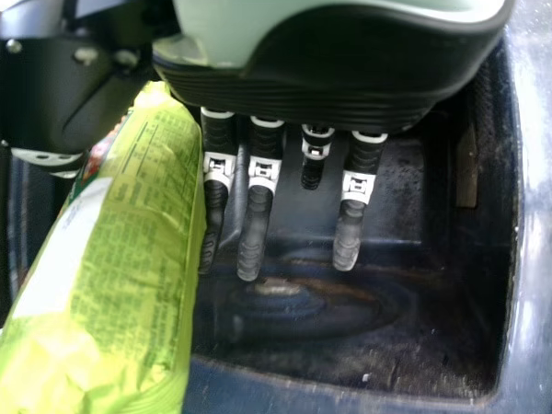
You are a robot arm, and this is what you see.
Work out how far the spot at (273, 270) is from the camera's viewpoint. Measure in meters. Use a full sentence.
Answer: Relative to the camera, the spot at (273, 270) sits at a depth of 0.398 m.
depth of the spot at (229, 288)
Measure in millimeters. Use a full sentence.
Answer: Along the camera's viewing axis, the spot at (229, 288) is 293 mm out.
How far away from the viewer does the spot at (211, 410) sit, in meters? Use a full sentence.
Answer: The range from the camera to the spot at (211, 410) is 0.148 m.
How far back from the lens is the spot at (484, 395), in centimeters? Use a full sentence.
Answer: Seen from the camera, the spot at (484, 395) lies at a depth of 10.3 cm.
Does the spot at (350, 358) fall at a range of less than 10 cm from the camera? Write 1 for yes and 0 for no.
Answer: 0
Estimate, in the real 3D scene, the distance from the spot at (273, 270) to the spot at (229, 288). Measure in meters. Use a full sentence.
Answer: The segment joining the spot at (273, 270) and the spot at (229, 288) has a length of 0.111 m.
